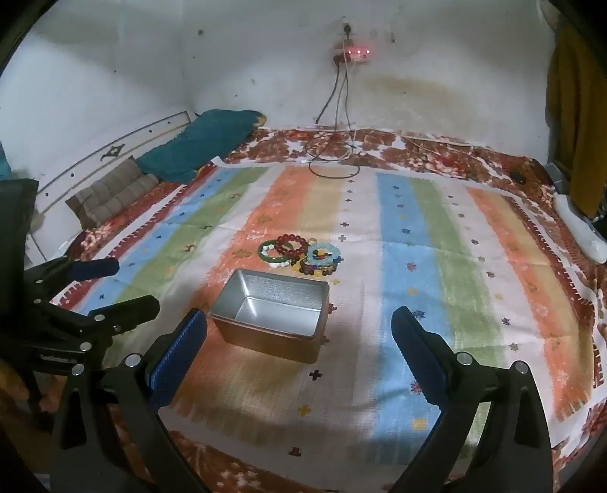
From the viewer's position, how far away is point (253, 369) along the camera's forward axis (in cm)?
27.6

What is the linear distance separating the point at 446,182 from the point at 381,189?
0.29 m

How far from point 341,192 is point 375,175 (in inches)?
7.28

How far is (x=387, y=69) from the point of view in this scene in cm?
77.7

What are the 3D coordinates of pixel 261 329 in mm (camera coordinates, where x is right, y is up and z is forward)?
(-49, -96, 261)

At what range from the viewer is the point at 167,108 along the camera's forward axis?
0.98 meters

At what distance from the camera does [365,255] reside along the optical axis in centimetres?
44.1

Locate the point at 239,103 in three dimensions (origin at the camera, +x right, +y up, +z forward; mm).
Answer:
(-349, 802, 1079)

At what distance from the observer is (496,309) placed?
11.98 inches

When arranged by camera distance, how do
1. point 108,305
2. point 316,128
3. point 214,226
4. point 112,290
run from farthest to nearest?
1. point 316,128
2. point 214,226
3. point 112,290
4. point 108,305

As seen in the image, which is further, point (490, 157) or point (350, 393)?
point (490, 157)

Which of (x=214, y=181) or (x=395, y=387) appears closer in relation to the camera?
(x=395, y=387)

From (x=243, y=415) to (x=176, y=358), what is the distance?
0.21 metres

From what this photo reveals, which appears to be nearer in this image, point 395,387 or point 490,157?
point 395,387

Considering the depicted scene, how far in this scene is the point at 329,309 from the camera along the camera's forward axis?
35.7cm

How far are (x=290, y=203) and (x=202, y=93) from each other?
107.9cm

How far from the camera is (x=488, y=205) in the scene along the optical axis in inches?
22.73

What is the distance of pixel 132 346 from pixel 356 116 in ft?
3.90

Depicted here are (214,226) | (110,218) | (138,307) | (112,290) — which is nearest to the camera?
(138,307)

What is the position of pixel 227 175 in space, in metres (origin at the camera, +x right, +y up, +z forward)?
(-0.283, 0.275, 0.817)

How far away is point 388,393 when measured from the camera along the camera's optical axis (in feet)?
0.77

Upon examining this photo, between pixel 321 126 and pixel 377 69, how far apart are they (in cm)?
41.1

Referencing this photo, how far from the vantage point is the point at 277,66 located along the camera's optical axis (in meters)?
0.90
